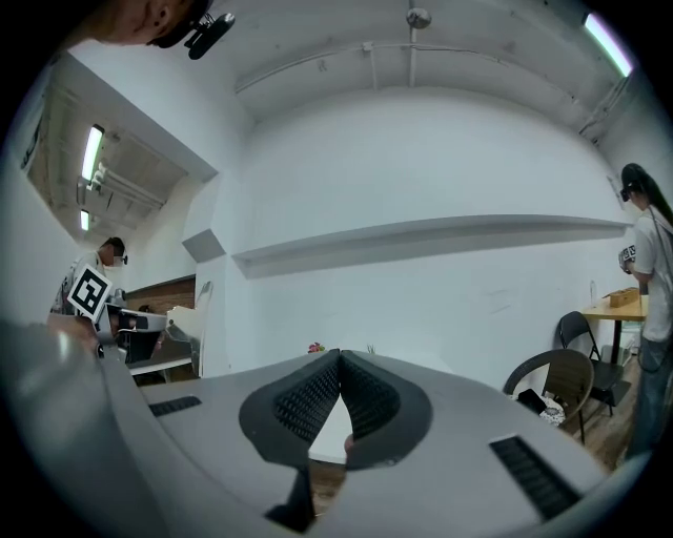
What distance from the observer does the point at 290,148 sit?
1.096 metres

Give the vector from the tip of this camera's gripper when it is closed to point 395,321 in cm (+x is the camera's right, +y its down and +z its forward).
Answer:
(33.2, 23.4, 74.6)

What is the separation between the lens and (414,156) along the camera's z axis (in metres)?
0.838

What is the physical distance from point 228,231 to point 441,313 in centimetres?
150.7

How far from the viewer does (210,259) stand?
3.421ft

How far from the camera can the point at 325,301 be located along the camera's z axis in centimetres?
96.6

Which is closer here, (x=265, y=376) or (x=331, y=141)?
(x=265, y=376)

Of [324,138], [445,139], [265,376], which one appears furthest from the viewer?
[324,138]

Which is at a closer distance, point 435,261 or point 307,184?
point 435,261

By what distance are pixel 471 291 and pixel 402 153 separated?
3.165 ft

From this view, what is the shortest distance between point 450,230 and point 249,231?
132.8cm

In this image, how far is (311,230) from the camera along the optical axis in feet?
2.906

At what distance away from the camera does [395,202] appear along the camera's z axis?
805 mm

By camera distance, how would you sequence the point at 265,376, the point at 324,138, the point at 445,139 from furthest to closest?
1. the point at 324,138
2. the point at 445,139
3. the point at 265,376

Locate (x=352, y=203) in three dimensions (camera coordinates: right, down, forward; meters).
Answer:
(0.080, -0.384, 0.862)

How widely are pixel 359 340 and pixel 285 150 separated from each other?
5.046 ft

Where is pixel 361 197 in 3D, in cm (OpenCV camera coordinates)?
(12.9, -42.2, 85.8)

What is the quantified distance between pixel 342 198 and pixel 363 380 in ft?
3.094

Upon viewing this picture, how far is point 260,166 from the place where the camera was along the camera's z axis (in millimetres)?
1139

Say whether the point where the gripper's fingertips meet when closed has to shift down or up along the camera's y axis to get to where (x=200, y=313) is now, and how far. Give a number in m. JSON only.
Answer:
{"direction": "down", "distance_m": 0.025}

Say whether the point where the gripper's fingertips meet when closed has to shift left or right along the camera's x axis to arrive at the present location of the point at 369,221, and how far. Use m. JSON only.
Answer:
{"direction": "right", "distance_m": 0.172}

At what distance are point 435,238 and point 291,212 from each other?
2.980 ft

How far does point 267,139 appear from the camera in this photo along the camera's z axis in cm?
122.0

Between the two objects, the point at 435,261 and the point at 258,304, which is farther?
the point at 258,304

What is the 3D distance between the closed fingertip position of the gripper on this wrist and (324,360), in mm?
16

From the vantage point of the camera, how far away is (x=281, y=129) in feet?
3.951

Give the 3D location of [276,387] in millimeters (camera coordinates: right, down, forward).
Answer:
(-29, 54, 61)
